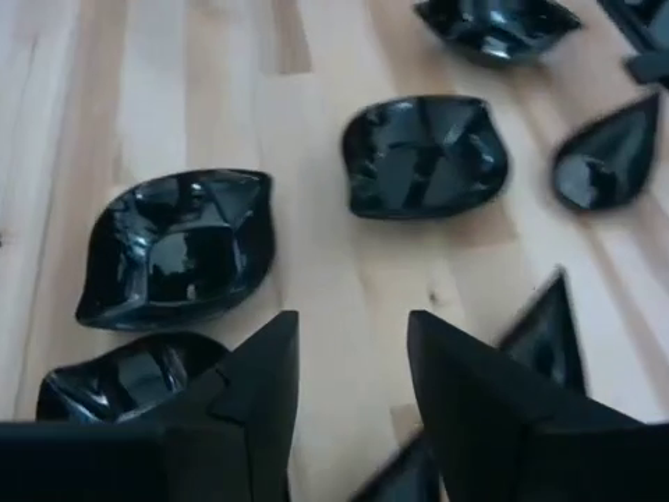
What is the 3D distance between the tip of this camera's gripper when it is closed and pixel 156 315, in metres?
0.118

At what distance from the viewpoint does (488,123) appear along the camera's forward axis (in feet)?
0.843

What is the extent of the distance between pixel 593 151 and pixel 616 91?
0.260ft

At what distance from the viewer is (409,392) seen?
0.673 feet

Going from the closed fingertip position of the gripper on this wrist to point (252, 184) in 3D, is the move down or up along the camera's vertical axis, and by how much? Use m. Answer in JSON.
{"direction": "up", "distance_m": 0.054}

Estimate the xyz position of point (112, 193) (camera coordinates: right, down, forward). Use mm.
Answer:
(-128, -33, 255)

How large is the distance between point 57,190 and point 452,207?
22.2cm

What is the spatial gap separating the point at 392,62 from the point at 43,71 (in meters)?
0.243

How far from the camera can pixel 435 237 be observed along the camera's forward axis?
0.247m

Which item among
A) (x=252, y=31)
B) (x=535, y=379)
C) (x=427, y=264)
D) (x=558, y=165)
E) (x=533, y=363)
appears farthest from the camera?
(x=252, y=31)

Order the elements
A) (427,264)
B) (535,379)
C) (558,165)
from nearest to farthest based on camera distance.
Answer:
(535,379)
(427,264)
(558,165)

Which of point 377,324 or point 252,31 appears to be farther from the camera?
point 252,31

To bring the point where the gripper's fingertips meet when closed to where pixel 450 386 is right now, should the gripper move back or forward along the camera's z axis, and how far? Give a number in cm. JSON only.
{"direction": "back", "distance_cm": 2.8}

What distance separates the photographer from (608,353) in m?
0.218

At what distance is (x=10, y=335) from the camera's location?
211mm

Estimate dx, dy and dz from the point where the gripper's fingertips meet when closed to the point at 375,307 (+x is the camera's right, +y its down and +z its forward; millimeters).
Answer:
(15, 8, 116)

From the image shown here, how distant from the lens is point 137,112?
287 mm

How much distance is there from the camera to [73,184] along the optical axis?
25.7 centimetres

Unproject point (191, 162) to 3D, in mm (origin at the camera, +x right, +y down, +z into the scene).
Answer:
(-86, -53, 268)

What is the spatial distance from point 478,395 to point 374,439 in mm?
136

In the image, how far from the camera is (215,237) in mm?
213

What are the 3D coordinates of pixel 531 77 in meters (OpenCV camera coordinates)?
(0.135, -0.119, 0.315)

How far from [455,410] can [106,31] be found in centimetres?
36.7

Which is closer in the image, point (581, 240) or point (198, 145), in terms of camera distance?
point (581, 240)

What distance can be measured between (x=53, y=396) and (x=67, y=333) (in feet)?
0.147

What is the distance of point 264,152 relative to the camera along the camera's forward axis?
27.4cm

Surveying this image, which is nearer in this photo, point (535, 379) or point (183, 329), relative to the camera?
point (535, 379)
